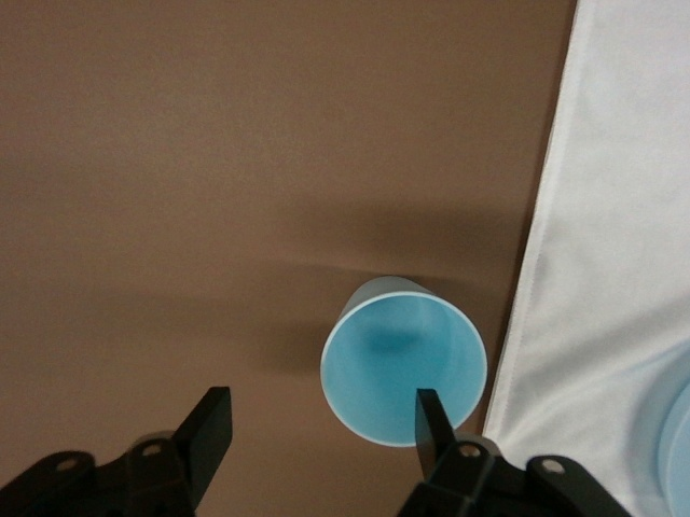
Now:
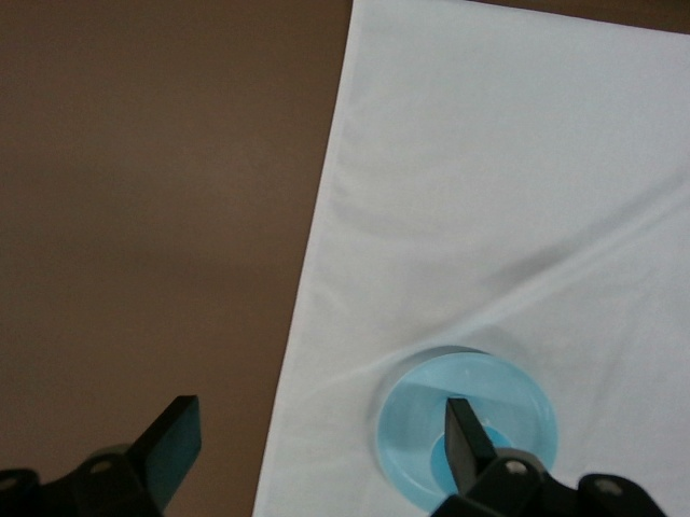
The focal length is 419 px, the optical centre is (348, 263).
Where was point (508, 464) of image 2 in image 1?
on the gripper
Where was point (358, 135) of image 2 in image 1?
out of view
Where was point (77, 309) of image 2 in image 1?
[138, 317]
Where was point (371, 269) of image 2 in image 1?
[646, 206]
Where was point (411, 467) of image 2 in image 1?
out of view
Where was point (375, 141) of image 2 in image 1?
out of view
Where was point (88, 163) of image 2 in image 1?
[138, 54]
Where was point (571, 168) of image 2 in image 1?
out of view
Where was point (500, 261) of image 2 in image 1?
out of view
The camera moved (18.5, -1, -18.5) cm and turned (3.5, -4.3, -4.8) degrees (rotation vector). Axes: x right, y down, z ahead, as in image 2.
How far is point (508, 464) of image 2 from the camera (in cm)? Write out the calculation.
In image 1: it moves with the camera, so can't triangulate
Depth by eye: about 10.6 cm
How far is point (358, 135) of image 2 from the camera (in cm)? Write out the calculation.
In image 1: out of view, so can't triangulate
Depth by eye: about 41.9 cm
